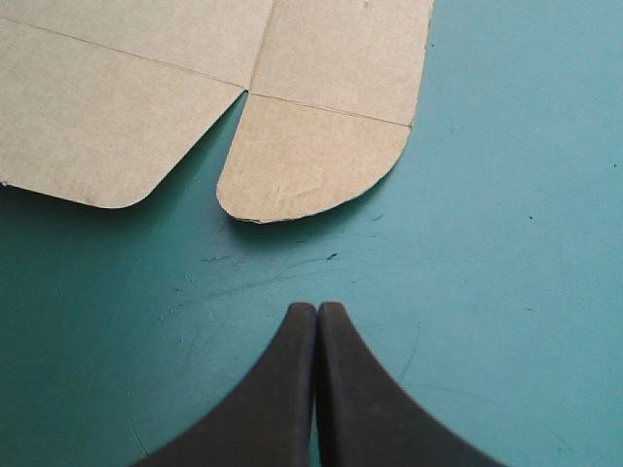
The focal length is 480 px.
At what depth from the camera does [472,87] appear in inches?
11.30

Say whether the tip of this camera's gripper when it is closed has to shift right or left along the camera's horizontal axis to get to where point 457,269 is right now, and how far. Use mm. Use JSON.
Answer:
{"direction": "right", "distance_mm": 74}

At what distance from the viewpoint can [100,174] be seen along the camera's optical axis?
0.246m

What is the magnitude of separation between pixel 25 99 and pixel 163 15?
9.4 cm

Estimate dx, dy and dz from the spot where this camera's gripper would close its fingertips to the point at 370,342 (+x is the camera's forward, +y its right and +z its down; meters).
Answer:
(0.109, 0.027, 0.031)

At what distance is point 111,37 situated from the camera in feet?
0.939

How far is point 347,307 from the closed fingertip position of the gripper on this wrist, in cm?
11.7

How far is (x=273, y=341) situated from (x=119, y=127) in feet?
0.661

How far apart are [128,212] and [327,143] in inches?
4.41

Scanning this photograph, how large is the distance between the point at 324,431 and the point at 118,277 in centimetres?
17.4

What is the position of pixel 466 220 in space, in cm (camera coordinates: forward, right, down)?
(25.7, 8.3, 0.5)

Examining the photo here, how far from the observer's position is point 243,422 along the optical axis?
7.0 centimetres

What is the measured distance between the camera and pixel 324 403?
94 millimetres

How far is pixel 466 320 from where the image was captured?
0.238 meters

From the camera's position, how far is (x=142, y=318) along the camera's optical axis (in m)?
0.232

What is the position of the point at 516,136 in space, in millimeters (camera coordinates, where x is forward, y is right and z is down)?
(276, 117, -42)

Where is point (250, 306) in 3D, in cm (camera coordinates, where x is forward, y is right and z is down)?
(23.6, -2.9, 4.7)

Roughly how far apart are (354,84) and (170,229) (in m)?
0.134

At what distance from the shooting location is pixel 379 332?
234 mm

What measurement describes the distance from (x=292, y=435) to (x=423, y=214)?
0.667 ft

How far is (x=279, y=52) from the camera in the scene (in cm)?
29.1

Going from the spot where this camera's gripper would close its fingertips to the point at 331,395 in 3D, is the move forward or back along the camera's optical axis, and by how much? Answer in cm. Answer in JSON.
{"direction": "back", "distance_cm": 4.1}
